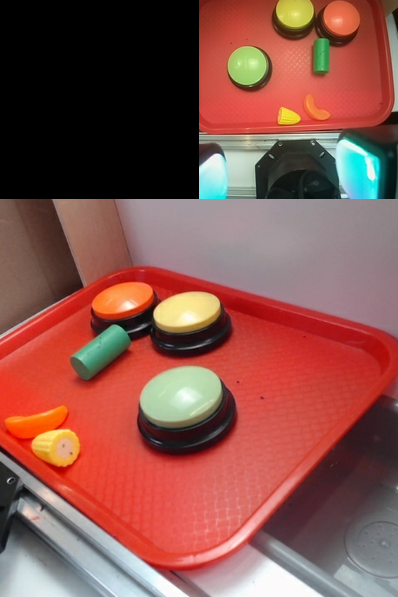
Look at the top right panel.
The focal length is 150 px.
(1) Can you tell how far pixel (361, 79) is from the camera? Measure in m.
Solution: 0.320 metres
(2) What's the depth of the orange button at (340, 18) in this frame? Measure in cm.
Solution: 27.8 centimetres
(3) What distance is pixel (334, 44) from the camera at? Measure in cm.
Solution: 31.4 centimetres
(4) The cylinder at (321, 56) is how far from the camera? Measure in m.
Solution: 0.279 metres
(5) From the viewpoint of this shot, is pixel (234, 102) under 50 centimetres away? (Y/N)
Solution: Y
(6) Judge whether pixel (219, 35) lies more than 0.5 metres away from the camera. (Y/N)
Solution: N
